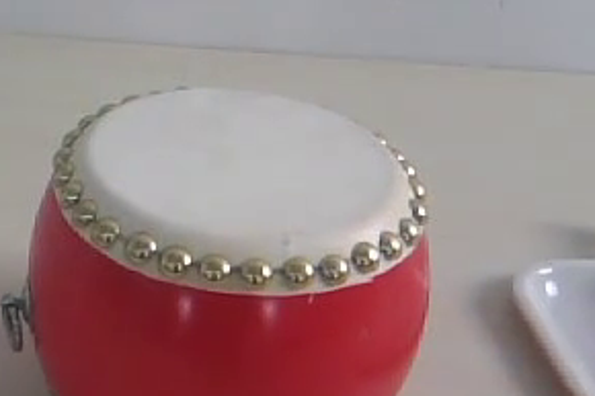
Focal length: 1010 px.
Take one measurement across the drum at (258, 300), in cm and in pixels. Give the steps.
True span ~ 13.1 cm
Edge pixels: (34, 226), (416, 353)
Span in pixels = sqrt((416 - 34)**2 + (353 - 226)**2) = 403 px
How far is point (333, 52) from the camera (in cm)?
66.6
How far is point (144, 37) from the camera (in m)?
0.662
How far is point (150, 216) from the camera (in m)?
0.296
